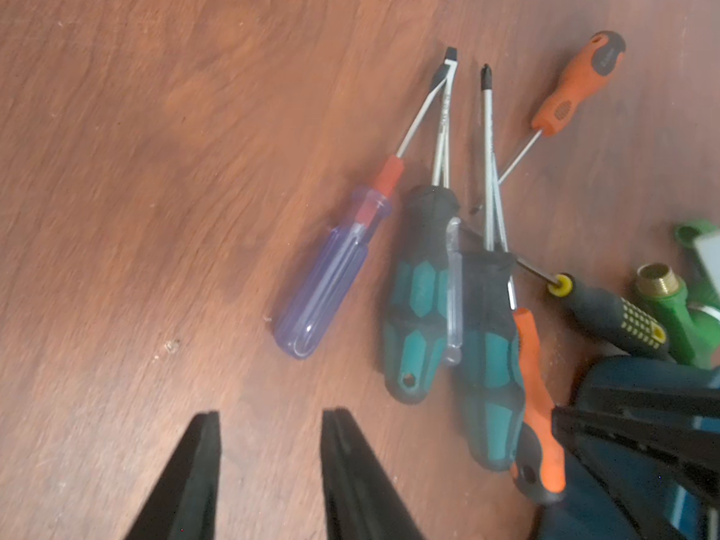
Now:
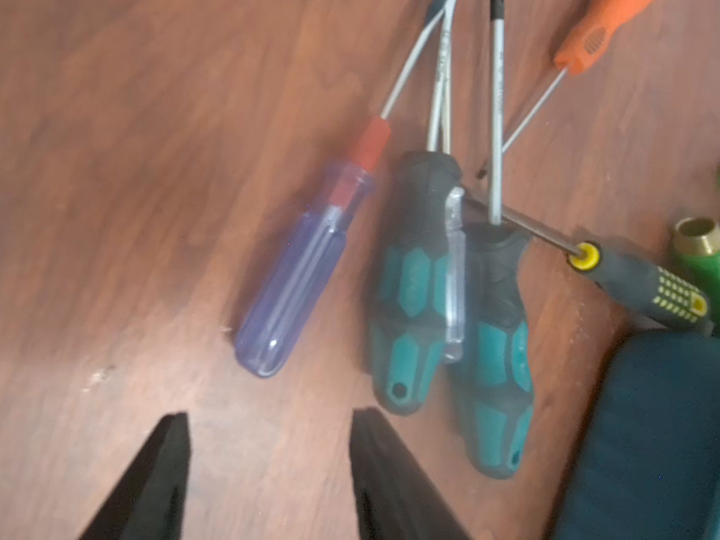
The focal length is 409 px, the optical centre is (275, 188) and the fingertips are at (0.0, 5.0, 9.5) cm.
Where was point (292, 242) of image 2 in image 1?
[324, 251]
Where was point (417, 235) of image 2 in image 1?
[424, 252]
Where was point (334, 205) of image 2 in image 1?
[359, 223]
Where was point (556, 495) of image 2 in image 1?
[537, 509]
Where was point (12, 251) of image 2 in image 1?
[113, 237]
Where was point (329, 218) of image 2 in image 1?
[354, 232]
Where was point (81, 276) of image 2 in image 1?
[161, 263]
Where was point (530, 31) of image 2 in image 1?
[512, 100]
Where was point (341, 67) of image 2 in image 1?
[365, 116]
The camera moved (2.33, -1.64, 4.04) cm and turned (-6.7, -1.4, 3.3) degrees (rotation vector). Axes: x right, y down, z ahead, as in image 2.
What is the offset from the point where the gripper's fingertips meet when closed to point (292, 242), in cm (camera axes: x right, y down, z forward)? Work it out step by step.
Same point in image 1: (324, 251)
Lens distortion: small
With the camera's turn undone = (324, 251) rotated by (6.7, 1.4, -3.3) degrees = (336, 200)
Shift in x = 336 - 292 = 44 px
Pixels from centre = 336 - 275 = 61 px
Depth = (focal length · move right - pixels from centre · move ahead) / shift = (409 · 2.33 - 61 · 4.04) / 44 = (952.97 - 246.44) / 44 = 706.53 / 44 = 16.1 cm
Right of the camera = (x - centre x) · depth / focal length = (292 - 275) · 16.1 / 409 = 0.7 cm
Down from the camera = (y - centre y) · depth / focal length = (242 - 188) · 16.1 / 409 = 2.1 cm
Offset = (right, down, depth) - fingertips = (0.7, 2.1, 16.1) - (0.0, 5.0, 9.5) = (0.7, -2.9, 6.6) cm
Would closing now pinch that exact spot? no
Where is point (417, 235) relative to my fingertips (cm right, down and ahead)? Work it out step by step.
Same point in image 1: (424, 252)
Lens distortion: small
With the camera's turn undone = (424, 252) rotated by (6.7, 1.4, -3.3) degrees = (436, 195)
Shift in y = 195 - 235 = -40 px
Pixels from centre = 195 - 188 = 7 px
Depth = (focal length · move down - pixels from centre · move ahead) / shift = (409 · (-1.64) - 7 · 4.04) / (-40) = (-670.76 - 28.28) / (-40) = -699.04 / (-40) = 17.5 cm
Right of the camera = (x - centre x) · depth / focal length = (417 - 275) · 17.5 / 409 = 6.1 cm
Down from the camera = (y - centre y) · depth / focal length = (235 - 188) · 17.5 / 409 = 2.0 cm
Offset = (right, down, depth) - fingertips = (6.1, 2.0, 17.5) - (0.0, 5.0, 9.5) = (6.1, -3.0, 8.0) cm
Would closing now pinch that exact spot? no
